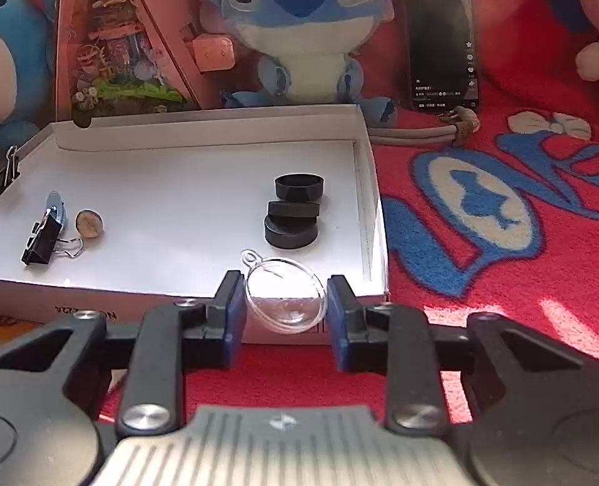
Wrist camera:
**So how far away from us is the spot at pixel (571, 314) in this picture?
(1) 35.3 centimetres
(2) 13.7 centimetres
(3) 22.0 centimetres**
3

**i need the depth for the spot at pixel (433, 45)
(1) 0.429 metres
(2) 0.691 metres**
1

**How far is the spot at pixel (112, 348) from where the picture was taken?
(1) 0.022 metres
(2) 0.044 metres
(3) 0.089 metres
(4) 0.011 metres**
3

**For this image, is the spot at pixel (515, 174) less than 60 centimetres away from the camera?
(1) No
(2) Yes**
2

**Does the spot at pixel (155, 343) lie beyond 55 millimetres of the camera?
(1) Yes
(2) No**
1

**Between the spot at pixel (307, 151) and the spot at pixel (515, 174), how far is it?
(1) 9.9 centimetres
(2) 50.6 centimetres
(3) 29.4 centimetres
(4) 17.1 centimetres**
4

